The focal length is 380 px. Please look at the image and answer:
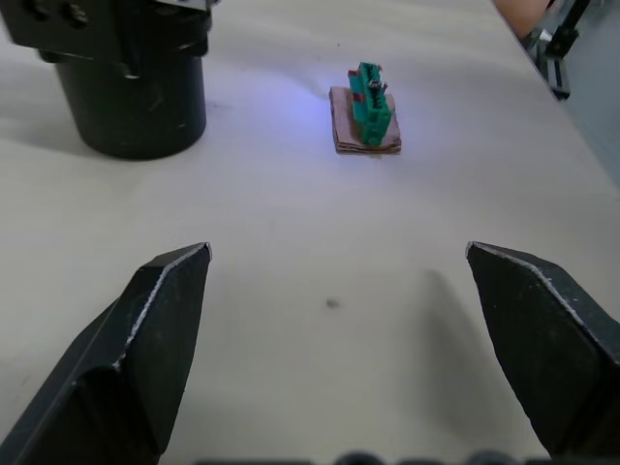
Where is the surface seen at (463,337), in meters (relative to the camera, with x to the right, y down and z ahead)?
(0.040, 0.028, 0.099)

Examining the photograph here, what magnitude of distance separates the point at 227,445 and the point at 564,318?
0.219ft

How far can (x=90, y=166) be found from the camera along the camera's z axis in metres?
0.132

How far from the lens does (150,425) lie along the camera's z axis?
2.47 inches

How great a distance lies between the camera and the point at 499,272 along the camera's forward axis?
8.6 cm

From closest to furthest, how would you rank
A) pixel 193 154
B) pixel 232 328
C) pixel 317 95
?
pixel 232 328 → pixel 193 154 → pixel 317 95

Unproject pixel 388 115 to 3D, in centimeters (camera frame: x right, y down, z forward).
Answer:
(3.0, -4.5, 14.8)

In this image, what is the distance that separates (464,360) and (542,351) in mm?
28

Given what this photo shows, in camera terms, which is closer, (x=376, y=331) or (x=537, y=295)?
(x=537, y=295)

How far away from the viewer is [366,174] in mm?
146

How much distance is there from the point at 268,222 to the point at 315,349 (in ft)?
0.147

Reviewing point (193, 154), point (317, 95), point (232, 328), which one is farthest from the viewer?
point (317, 95)

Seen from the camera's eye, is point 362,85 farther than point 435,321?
Yes

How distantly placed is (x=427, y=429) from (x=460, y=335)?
2.8cm

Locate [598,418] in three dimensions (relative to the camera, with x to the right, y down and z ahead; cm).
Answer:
(4.5, 3.0, 5.9)

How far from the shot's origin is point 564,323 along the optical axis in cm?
6.4

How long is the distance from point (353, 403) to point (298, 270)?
0.128ft

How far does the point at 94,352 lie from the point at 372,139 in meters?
0.123

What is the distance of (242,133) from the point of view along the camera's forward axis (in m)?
0.157

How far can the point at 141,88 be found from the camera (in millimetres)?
118

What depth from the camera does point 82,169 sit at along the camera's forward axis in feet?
0.430

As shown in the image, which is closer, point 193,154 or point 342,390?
point 342,390

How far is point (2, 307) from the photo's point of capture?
9.2 centimetres
